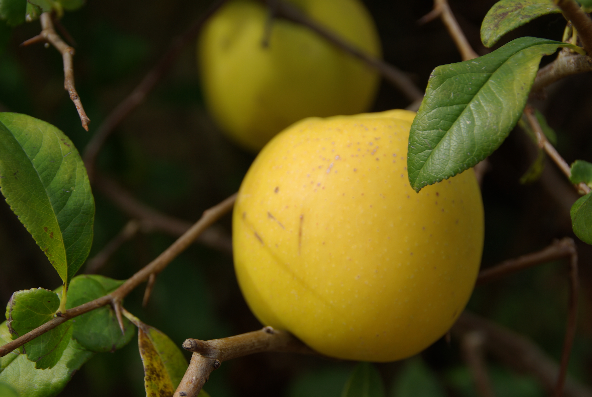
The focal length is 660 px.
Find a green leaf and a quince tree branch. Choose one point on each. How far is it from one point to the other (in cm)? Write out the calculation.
Green leaf: at (472, 109), depth ≈ 13.6 cm
Quince tree branch: at (65, 57), depth ≈ 15.7 cm
Gap in the image plane ≈ 9.3 cm
Depth gap = 15.7 - 13.6 = 2.1 cm
Distance = sqrt(gap in the image plane^2 + depth gap^2) = sqrt(9.3^2 + 2.1^2) = 9.5 cm
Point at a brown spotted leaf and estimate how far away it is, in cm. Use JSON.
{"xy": [158, 360], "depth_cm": 15.6}
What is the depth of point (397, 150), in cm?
16.1
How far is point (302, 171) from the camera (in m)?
0.161
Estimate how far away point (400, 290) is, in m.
0.156
